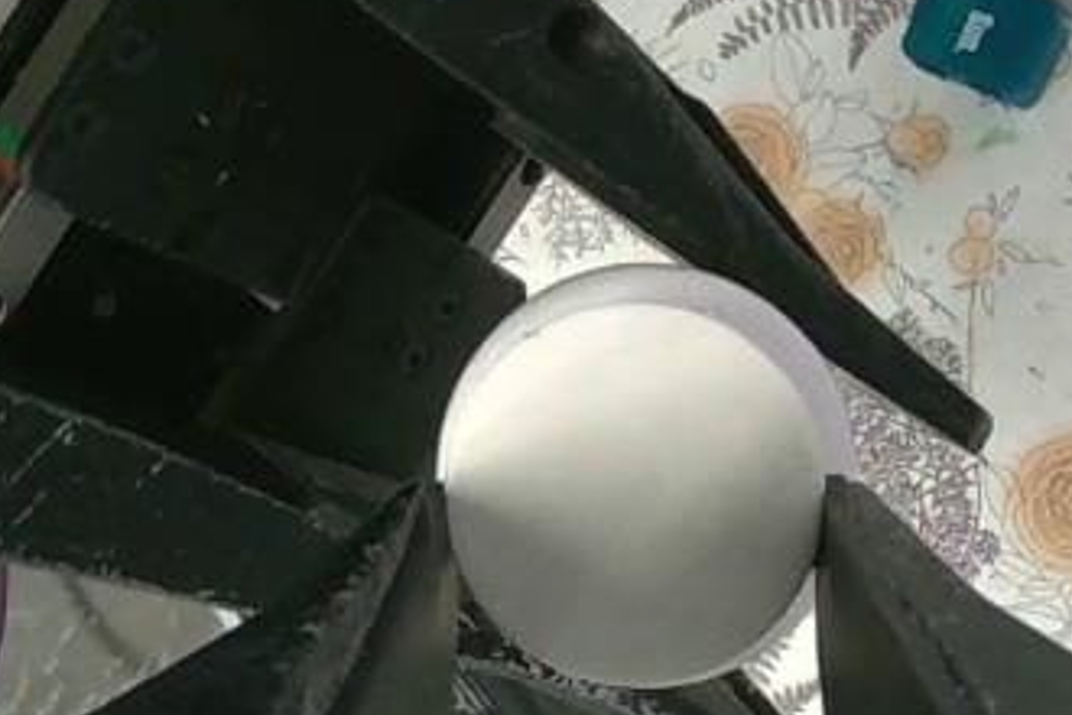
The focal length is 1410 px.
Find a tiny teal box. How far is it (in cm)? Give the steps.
Position in the image: (989, 30)
Edge pixels: (917, 6), (1056, 62)
Size in the image = sqrt((1056 - 917)^2 + (62 - 6)^2) = 150 px
Actual size: about 4.2 cm
Distance from the camera = focal length * actual size / size in the image = 1410 * 4.2 / 150 = 39.5 cm
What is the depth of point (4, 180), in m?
0.162
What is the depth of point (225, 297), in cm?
19.2
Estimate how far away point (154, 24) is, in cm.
15.8
